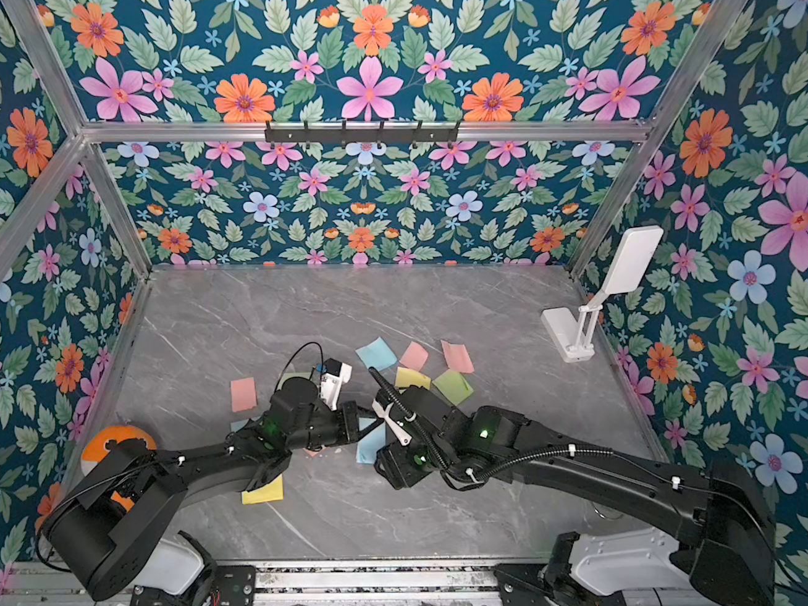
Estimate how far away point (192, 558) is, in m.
0.622
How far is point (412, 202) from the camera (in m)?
1.114
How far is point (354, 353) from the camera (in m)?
1.053
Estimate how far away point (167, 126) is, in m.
0.954
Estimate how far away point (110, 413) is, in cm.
99.3
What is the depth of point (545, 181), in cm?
106.4
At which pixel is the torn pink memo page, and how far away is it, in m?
(414, 357), 1.048 m
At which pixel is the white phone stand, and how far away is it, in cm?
(571, 333), 102.0 cm
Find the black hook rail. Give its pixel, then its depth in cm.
(306, 136), 93.5 cm
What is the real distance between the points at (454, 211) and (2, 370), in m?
1.000
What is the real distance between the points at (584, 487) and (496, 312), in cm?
68.9
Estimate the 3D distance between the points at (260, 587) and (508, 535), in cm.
44.3
